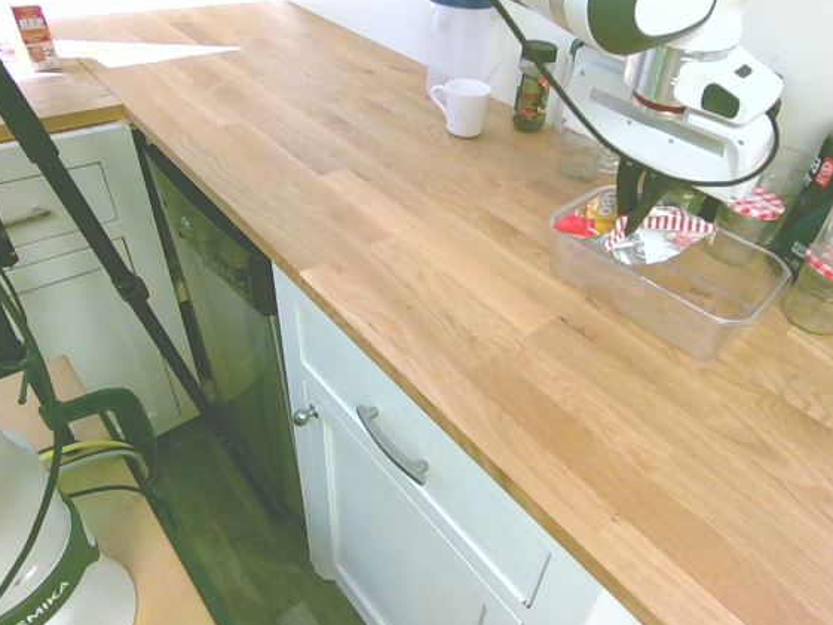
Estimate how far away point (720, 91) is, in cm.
45.4
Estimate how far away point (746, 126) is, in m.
0.46
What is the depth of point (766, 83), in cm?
46.3
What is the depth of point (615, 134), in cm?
56.2
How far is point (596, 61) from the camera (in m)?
0.54
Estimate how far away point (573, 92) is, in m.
0.57
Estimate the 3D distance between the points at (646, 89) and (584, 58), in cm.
10.0
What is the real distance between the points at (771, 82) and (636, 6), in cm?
16.2
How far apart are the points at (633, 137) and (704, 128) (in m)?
0.07
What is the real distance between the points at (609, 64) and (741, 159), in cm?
15.0
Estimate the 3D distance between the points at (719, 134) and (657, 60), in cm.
8.3
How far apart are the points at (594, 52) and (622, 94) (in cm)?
5.3
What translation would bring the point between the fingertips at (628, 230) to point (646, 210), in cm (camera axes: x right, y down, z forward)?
0.7, -1.8, -4.1
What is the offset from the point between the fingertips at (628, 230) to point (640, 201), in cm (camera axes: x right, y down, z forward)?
-0.1, -2.7, -4.5
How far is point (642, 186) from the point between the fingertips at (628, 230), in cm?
6.8
